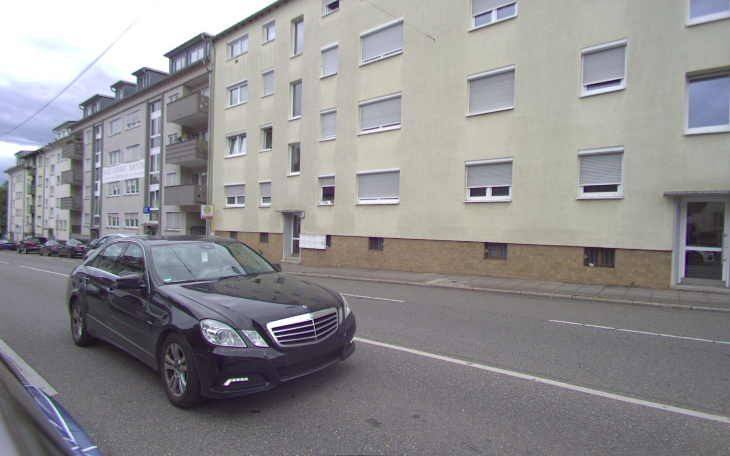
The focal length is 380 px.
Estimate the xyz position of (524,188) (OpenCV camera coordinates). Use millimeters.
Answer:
(5171, -1180, 11918)

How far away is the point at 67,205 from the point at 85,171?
13.2 feet

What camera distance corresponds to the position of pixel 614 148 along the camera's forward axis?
10450mm

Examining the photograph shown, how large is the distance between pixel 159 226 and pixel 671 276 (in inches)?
1156

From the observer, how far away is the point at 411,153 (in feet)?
47.6

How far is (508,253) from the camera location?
40.1 feet

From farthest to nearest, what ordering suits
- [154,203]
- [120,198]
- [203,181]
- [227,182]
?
[120,198], [154,203], [203,181], [227,182]

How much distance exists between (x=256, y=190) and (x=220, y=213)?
3.73 metres

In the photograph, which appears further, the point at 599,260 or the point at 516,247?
the point at 516,247

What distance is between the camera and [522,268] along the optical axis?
39.2 feet

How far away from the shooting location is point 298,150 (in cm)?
2051

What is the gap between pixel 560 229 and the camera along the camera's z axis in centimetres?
1124

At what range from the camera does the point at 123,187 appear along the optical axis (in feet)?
108

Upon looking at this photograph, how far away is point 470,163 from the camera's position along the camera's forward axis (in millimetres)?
13086

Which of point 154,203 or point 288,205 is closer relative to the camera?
point 288,205

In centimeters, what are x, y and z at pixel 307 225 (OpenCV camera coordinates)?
(-250, -7, 1812)

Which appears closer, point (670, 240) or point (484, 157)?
point (670, 240)

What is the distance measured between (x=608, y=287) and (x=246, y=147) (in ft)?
59.5

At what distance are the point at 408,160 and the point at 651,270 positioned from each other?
8.22 m

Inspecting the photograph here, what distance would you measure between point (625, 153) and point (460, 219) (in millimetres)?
4997

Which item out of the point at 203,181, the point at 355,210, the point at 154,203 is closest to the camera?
the point at 355,210

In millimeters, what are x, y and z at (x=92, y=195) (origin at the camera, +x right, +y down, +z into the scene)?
(-26668, -3060, 37858)

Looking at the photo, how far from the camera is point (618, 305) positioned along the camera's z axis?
827 centimetres
